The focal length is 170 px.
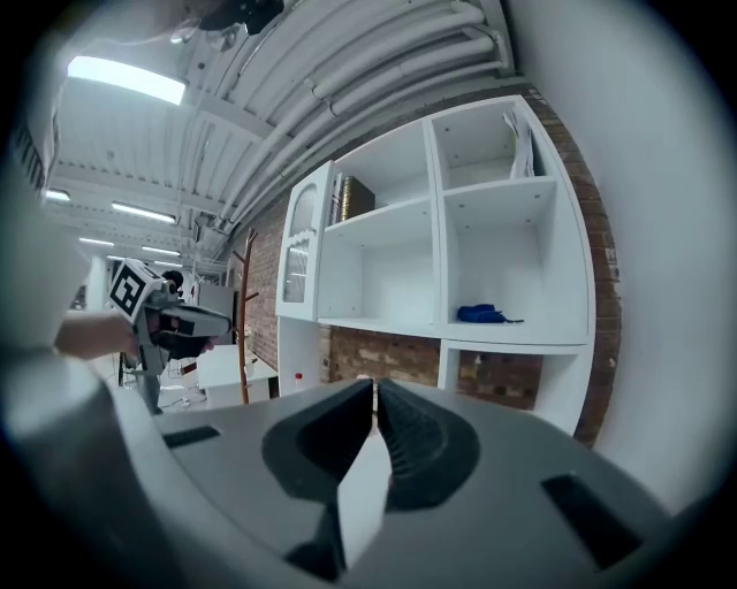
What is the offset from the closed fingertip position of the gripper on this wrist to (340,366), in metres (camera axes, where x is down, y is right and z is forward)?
(0.342, -0.172, 0.798)

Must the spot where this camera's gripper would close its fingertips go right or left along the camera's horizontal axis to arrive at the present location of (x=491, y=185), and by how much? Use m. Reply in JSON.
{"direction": "right", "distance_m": 0.256}

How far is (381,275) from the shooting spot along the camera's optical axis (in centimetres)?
71.2

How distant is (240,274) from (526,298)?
3086mm

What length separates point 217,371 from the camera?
3.437ft

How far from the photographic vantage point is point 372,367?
0.786m

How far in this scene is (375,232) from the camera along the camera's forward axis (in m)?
0.581

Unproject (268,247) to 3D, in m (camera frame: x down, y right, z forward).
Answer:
(-0.491, -1.092, 1.636)

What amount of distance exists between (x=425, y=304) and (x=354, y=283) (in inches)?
11.88

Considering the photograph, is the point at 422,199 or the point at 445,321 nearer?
the point at 445,321

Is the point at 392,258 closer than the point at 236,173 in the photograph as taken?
Yes

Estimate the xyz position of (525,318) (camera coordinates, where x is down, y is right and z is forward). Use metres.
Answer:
(0.069, 0.449, 0.413)

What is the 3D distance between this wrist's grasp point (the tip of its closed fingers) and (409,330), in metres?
0.282

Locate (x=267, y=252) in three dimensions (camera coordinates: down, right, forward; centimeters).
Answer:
(-44.4, -110.8, 164.4)

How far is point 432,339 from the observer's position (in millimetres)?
640

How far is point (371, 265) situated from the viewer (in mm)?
745

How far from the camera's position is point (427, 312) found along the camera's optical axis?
59.1cm

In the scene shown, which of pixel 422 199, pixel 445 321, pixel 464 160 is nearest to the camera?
pixel 445 321

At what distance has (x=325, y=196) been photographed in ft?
1.935

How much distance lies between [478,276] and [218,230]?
3884 millimetres

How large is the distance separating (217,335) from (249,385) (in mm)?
889

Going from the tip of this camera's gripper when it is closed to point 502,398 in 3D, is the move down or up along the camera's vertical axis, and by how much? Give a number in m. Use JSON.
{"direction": "down", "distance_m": 0.308}

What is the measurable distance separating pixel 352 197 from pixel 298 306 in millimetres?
455

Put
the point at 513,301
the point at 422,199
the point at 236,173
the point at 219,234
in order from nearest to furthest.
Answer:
1. the point at 422,199
2. the point at 513,301
3. the point at 236,173
4. the point at 219,234

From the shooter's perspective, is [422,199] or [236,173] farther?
[236,173]

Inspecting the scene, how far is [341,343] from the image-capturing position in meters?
0.911

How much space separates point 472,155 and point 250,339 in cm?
221.3
